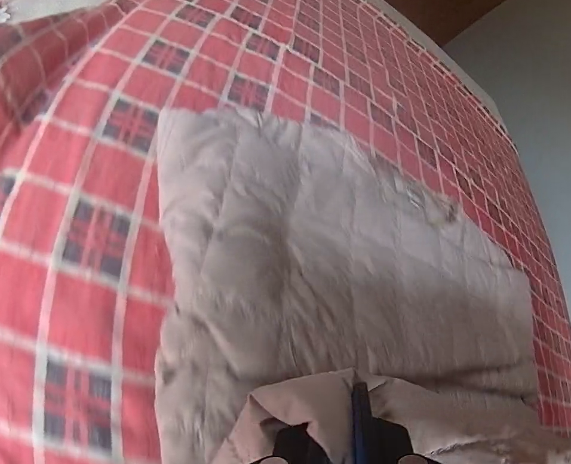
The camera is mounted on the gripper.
The range from the camera to the beige quilted jacket at pixel x=316, y=264 is 0.26 metres.
The distance between the lens and the point at x=131, y=455 is 0.17 metres.
Taking depth into account, the beige quilted jacket at pixel x=316, y=264 and the point at x=502, y=20 are 2.65 metres apart.
Comparing the point at x=534, y=64 with the point at x=502, y=20, the object at greater depth is the point at x=502, y=20.
Looking through the camera, the point at x=463, y=237 is about 0.44 metres away.
